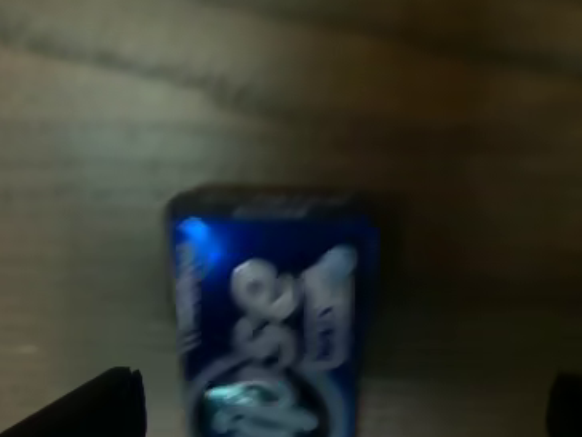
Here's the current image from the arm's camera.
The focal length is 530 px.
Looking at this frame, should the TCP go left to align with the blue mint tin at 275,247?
Yes.

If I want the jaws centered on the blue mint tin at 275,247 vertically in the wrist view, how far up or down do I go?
Up 1 inch.

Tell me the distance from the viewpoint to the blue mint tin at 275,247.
~4 inches.

